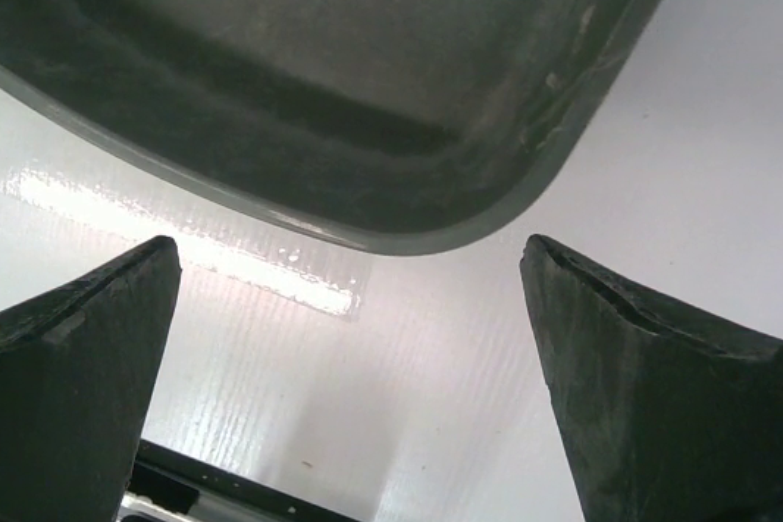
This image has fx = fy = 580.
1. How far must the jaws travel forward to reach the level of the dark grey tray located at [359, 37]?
12 cm
